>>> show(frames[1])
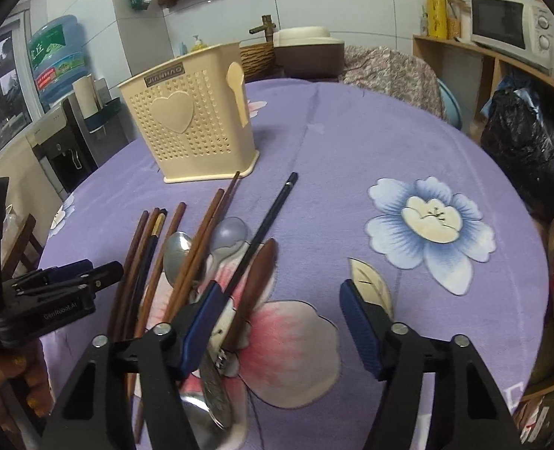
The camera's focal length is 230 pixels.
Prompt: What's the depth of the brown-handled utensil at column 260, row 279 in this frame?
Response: About 0.16 meters.

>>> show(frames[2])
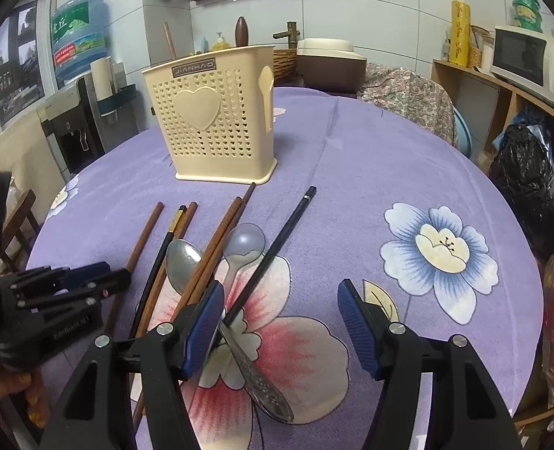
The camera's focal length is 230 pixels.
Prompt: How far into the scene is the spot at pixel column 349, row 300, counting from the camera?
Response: About 0.10 meters.

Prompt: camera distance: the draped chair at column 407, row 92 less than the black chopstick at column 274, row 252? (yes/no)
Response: No.

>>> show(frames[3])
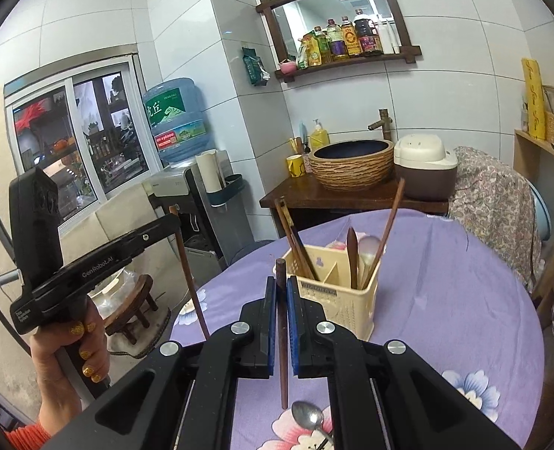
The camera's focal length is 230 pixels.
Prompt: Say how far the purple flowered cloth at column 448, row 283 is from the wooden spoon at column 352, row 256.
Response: About 0.26 meters.

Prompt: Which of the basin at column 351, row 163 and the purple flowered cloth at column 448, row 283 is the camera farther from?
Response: The basin.

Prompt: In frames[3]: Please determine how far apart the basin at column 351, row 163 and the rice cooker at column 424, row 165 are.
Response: About 0.27 meters.

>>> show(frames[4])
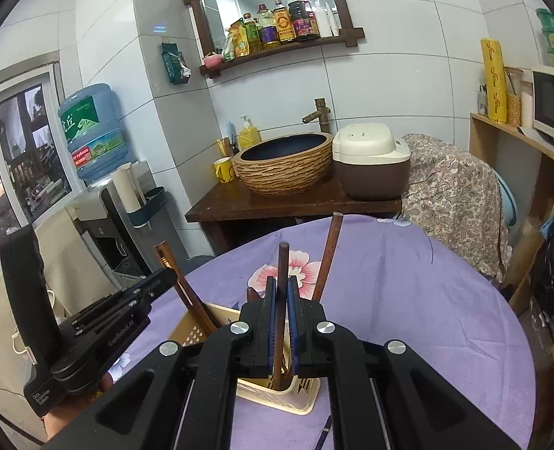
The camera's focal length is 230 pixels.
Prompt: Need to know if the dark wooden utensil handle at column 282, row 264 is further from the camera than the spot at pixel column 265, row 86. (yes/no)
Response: No.

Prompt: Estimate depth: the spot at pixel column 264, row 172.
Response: About 0.72 meters.

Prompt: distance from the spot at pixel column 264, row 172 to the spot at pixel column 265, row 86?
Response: About 0.53 meters.

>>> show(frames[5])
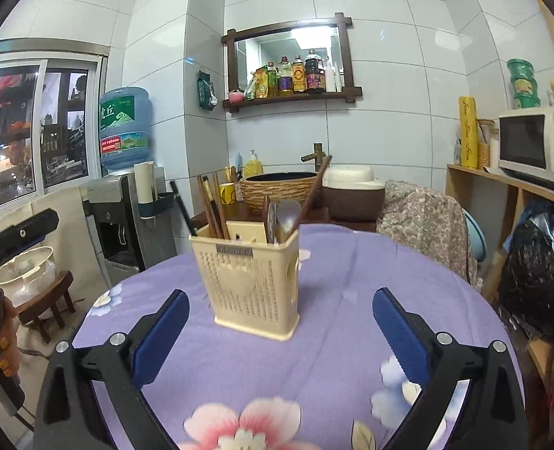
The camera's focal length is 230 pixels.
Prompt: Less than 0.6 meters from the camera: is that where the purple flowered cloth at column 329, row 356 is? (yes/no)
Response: Yes.

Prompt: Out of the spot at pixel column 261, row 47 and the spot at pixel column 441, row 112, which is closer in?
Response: The spot at pixel column 441, row 112.

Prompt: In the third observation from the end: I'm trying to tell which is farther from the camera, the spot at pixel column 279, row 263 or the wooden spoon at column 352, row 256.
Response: The wooden spoon at column 352, row 256.

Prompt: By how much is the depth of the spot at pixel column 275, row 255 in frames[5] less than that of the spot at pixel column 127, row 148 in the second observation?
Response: 0.14 meters.

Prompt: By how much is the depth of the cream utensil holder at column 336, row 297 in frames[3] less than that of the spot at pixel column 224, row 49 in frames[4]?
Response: 0.51 meters.

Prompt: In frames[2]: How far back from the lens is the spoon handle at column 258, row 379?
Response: About 0.11 meters.

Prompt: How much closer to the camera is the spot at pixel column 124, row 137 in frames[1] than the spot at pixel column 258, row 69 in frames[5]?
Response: 0.18 meters.

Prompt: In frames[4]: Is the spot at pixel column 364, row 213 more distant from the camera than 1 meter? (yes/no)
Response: No.

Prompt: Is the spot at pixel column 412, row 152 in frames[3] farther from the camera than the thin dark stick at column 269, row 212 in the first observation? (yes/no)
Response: Yes.

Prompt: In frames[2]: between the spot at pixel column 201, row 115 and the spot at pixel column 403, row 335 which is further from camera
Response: The spot at pixel column 201, row 115.

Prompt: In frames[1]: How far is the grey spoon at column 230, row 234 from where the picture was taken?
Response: About 0.19 meters.

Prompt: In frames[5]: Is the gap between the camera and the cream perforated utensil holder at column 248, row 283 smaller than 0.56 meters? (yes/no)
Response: Yes.

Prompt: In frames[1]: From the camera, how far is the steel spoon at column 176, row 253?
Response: About 0.18 meters.

